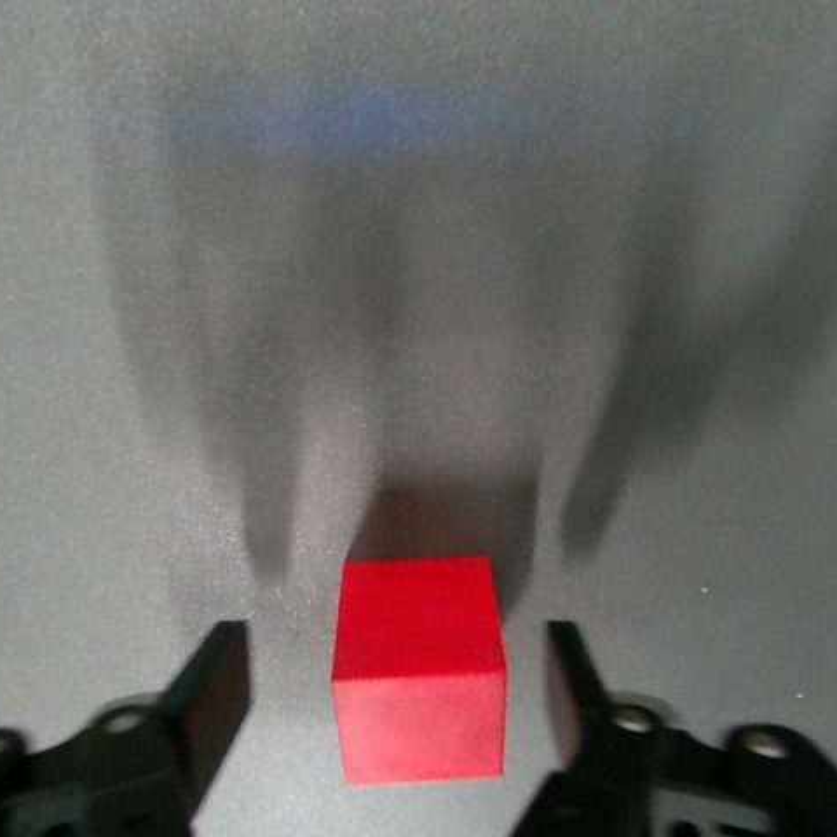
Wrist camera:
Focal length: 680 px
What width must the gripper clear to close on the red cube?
33 millimeters
